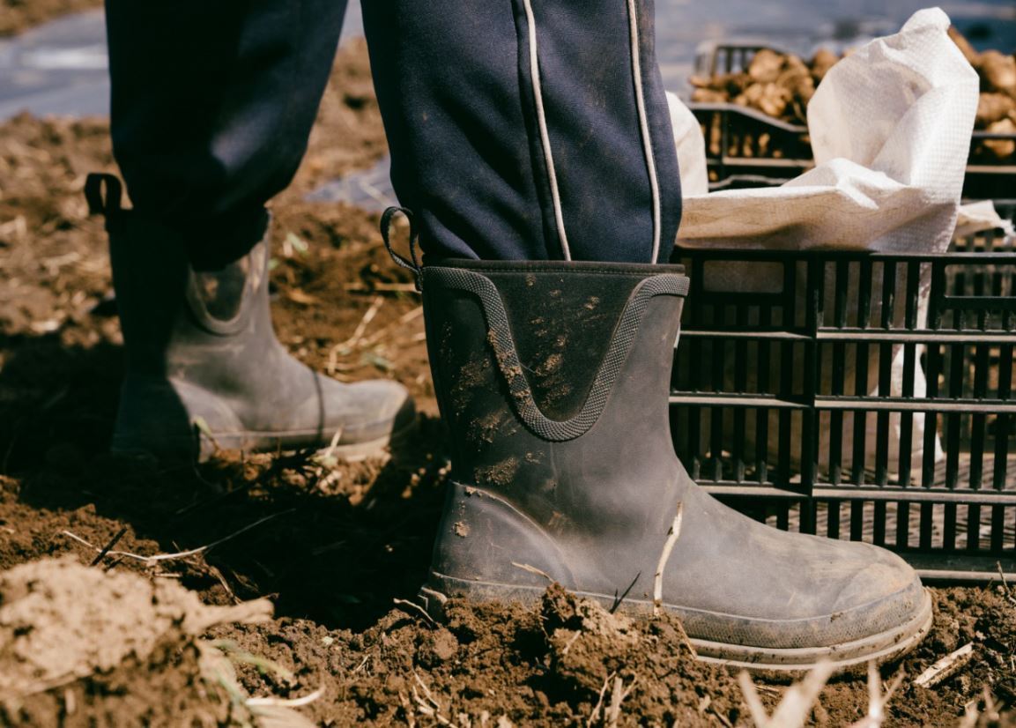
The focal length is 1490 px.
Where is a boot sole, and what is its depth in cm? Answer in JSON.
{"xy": [715, 650], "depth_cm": 87.5}
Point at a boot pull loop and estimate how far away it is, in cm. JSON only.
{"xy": [412, 243], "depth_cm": 87.3}
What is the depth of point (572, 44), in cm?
80.8
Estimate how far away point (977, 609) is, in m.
0.93
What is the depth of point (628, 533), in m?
0.87
